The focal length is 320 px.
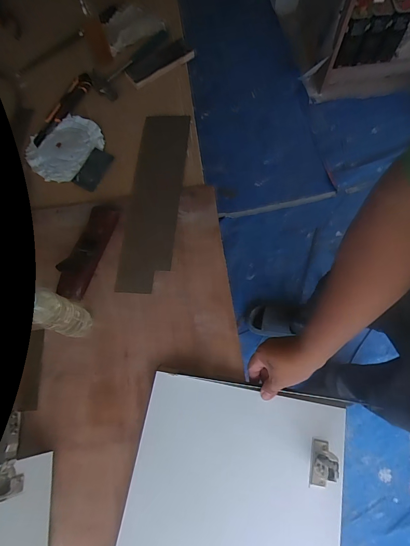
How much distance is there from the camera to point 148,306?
60.8cm

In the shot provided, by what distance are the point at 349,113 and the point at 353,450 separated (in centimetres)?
140.8

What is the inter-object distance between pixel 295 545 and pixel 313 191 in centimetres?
121.8

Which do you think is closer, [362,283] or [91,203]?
[362,283]

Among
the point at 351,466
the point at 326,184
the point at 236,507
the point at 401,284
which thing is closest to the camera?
the point at 401,284

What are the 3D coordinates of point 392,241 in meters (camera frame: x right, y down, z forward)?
(0.189, -0.032, 0.325)

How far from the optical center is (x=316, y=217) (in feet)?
4.36

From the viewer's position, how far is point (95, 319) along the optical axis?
60.4 centimetres

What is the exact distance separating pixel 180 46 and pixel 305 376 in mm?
836

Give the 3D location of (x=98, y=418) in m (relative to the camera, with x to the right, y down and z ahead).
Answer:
(-0.181, 0.247, 0.546)

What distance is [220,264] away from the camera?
63.0 cm

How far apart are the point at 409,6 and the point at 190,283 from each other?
1.49 metres

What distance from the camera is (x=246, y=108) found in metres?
1.47

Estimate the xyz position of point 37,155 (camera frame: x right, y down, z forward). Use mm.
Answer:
(-387, -272, 746)

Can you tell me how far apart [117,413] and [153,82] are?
76.1 centimetres

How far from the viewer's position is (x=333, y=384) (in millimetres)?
877

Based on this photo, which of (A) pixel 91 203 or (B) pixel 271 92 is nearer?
(A) pixel 91 203

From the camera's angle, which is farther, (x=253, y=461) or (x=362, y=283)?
(x=253, y=461)

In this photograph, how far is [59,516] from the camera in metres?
0.50

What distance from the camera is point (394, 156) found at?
4.565ft

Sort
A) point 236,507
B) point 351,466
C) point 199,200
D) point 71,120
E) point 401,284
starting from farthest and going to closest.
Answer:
point 351,466
point 71,120
point 199,200
point 236,507
point 401,284

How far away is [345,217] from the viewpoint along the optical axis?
131.6 centimetres

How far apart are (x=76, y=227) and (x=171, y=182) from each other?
0.23 meters
